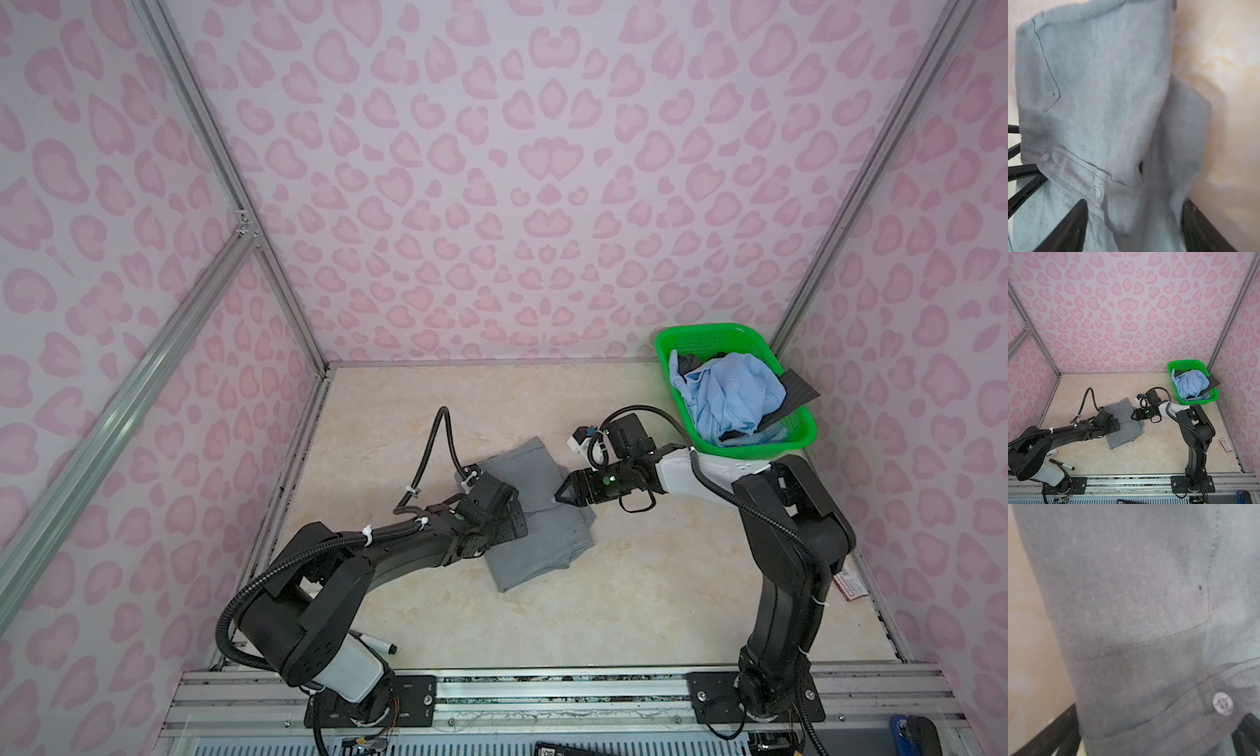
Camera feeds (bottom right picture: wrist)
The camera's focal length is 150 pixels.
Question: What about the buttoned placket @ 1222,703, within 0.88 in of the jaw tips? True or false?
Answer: False.

